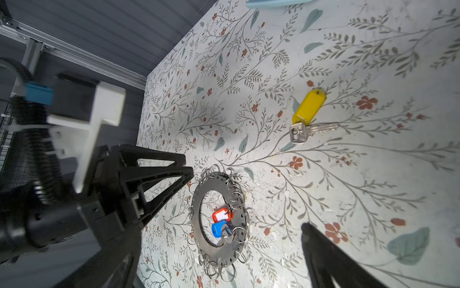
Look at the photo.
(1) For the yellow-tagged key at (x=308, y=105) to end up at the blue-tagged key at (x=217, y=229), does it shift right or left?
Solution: left
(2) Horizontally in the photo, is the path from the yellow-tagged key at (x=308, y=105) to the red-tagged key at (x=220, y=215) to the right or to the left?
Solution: left
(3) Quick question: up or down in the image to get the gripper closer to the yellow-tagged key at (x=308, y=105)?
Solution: up
